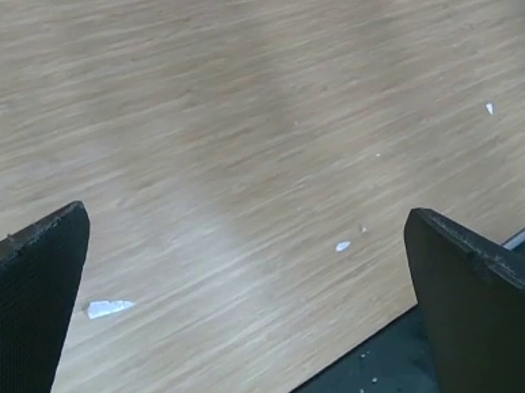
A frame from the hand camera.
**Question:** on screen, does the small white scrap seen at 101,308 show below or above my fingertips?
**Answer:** Below.

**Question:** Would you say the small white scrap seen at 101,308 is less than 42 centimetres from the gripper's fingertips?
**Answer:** Yes.

